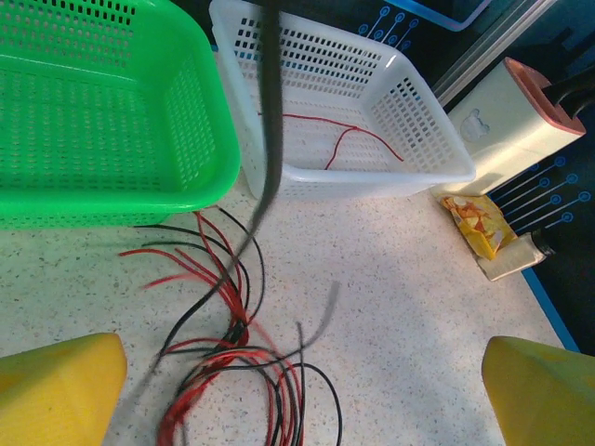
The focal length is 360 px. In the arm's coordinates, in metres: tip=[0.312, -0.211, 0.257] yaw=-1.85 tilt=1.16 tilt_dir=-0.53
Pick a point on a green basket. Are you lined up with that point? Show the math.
Green basket: at (118, 134)
Spot straight below the gripper: (142, 433)
Gap right in the picture: about -0.093 m
Gap up in the picture: about 0.268 m
Picture right, in the arm's axes = (cos(yaw), sin(yaw)) = (cos(-1.85), sin(-1.85)) = (-0.276, -0.961)
Picture up, in the arm's axes = (-sin(yaw), cos(yaw)) = (0.961, -0.276)
Move = gap right * picture right + gap up * picture up = -0.093 * (-0.276, -0.961) + 0.268 * (0.961, -0.276) = (0.283, 0.015) m
New position = tip + move = (0.312, -0.211) + (0.283, 0.015) = (0.595, -0.196) m
Length of the move = sqrt(0.283^2 + 0.015^2) = 0.283 m
Lined up (within 0.02 m)? 0.283 >= 0.02, so no
